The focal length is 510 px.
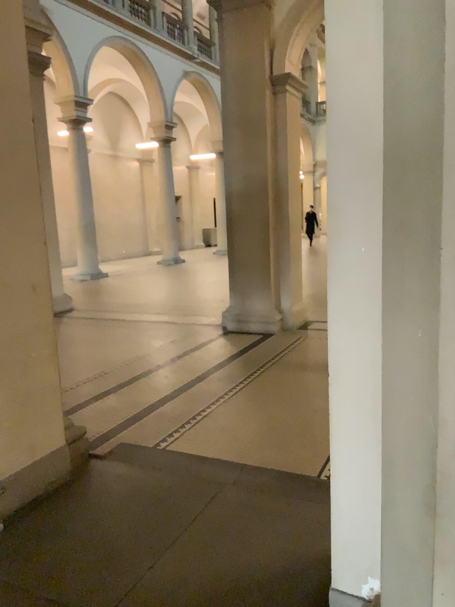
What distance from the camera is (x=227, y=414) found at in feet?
12.4

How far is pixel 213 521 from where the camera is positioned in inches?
97.9

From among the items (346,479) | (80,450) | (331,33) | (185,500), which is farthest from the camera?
(80,450)

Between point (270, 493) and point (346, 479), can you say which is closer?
point (346, 479)

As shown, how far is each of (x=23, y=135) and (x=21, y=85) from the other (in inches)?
10.2

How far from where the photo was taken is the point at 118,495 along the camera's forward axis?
277 centimetres

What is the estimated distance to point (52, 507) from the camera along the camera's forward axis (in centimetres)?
268

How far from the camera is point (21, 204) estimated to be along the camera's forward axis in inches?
105

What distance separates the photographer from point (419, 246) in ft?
4.21

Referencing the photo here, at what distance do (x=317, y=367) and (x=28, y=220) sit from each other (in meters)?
3.05

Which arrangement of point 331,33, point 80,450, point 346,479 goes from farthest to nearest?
point 80,450 → point 346,479 → point 331,33

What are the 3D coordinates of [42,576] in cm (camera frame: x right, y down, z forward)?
(-79, 120, 217)

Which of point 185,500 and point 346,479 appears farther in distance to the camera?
point 185,500

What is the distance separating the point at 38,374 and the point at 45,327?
0.26 metres

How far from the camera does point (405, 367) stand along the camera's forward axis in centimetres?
138

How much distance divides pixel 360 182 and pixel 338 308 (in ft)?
1.25

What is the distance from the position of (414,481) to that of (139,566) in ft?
4.48

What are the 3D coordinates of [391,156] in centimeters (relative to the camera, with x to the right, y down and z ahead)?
(45, -38, 137)

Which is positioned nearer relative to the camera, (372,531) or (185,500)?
(372,531)

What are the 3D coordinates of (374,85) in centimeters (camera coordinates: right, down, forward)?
(40, -58, 138)

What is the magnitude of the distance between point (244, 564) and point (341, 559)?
592mm

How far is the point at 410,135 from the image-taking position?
128 centimetres

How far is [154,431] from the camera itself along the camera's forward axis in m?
3.58
